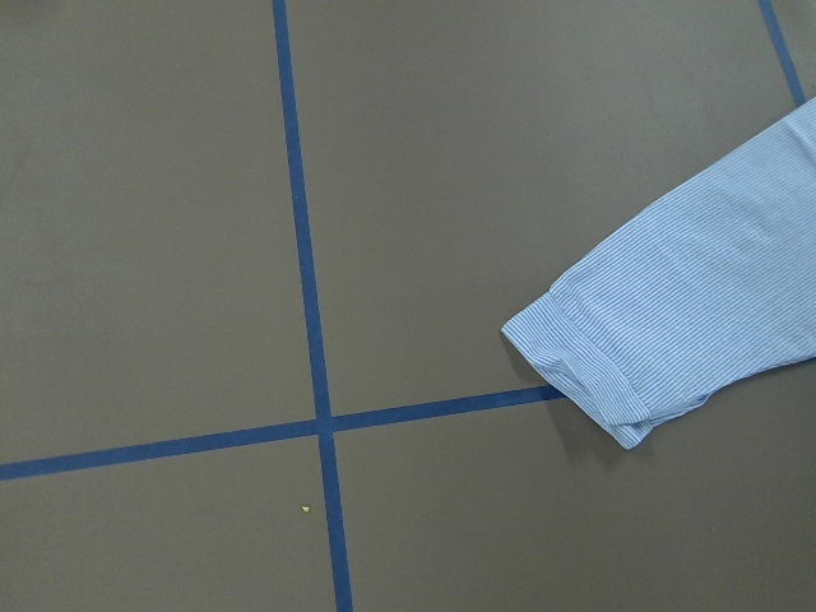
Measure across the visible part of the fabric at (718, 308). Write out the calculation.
Actual span ≈ 13.8 cm
Edge pixels: (652, 205), (759, 371)
Span in pixels = √((759 − 652)² + (371 − 205)²) = 197 px
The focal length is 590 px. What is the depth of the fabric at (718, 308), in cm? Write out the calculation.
Depth = focal length × actual span ÷ span in pixels = 590 × 13.8 ÷ 197 = 41.3 cm
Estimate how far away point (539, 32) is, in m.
0.47
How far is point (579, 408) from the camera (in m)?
0.40
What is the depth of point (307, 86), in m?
0.45
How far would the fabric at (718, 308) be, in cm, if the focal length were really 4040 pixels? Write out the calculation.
Depth = focal length × actual span ÷ span in pixels = 4040 × 13.8 ÷ 197 = 283.0 cm
